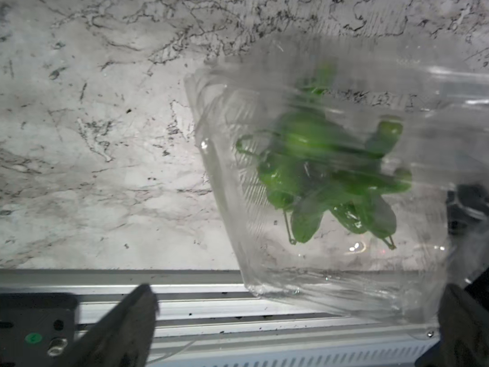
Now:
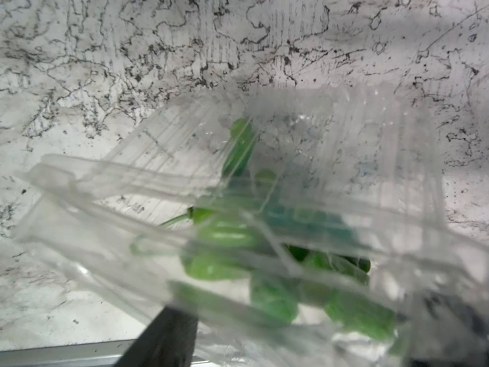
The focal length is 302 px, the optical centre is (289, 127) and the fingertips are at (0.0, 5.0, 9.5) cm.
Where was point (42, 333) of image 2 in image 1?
[89, 254]
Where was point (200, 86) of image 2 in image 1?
[305, 53]
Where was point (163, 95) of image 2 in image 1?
[275, 53]
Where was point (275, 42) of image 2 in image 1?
[366, 33]
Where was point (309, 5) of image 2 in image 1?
[396, 12]
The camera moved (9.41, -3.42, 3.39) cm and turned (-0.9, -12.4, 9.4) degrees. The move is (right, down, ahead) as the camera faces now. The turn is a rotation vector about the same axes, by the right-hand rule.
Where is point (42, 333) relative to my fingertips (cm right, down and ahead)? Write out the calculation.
Match in image 1: (89, 254)
Lens distortion: small
Corrected for the turn = (89, 254) rotated by (0.9, 12.4, -9.4) degrees = (193, 259)
Disparity in x = 193 − 42 = 151 px
Pixels from centre = 193 − 289 = -96 px
Depth = (focal length × move right − pixels from centre × move ahead) / disparity = (302 × 9.41 − (-96) × 3.39) / 151 = (2841.82 − (-325.44)) / 151 = 3167.26 / 151 = 21.0 cm
Right of the camera ≈ -17.3 cm
Down from the camera ≈ 13.5 cm
From the fingertips = (right, down, depth) − fingertips = (-17.3, 13.5, 21.0) − (0.0, 5.0, 9.5) = (-17.3, 8.5, 11.5) cm
Is that point where the fingertips would close? no
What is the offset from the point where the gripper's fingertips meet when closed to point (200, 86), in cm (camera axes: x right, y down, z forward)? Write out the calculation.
Match in image 1: (305, 53)
Lens distortion: small
Corrected for the turn = (305, 53) rotated by (0.9, 12.4, -9.4) degrees = (359, 38)
Disparity in x = 359 − 200 = 159 px
Pixels from centre = 359 − 289 = 70 px
Depth = (focal length × move right − pixels from centre × move ahead) / disparity = (302 × 9.41 − 70 × 3.39) / 159 = (2841.82 − 237.3) / 159 = 2604.52 / 159 = 16.4 cm
Right of the camera = (x − centre x) × depth / focal length = (200 − 289) × 16.4 / 302 = -4.8 cm
Down from the camera = (y − centre y) × depth / focal length = (86 − 127) × 16.4 / 302 = -2.2 cm
From the fingertips = (right, down, depth) − fingertips = (-4.8, -2.2, 16.4) − (0.0, 5.0, 9.5) = (-4.8, -7.2, 6.9) cm
Is that point where the fingertips would close? no
